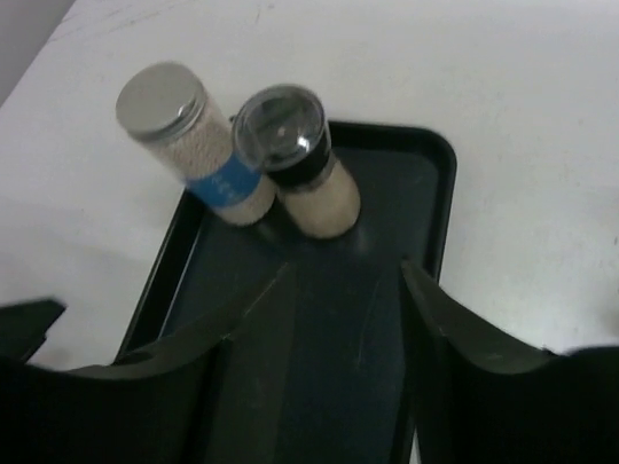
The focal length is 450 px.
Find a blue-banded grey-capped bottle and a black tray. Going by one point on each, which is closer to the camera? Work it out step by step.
Blue-banded grey-capped bottle: at (169, 113), depth ≈ 28.3 cm
Black tray: at (347, 425), depth ≈ 32.6 cm
Depths: 28.3 < 32.6
Closer to the camera: blue-banded grey-capped bottle
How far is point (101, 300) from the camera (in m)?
0.41
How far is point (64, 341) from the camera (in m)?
0.40
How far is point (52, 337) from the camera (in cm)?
40.2
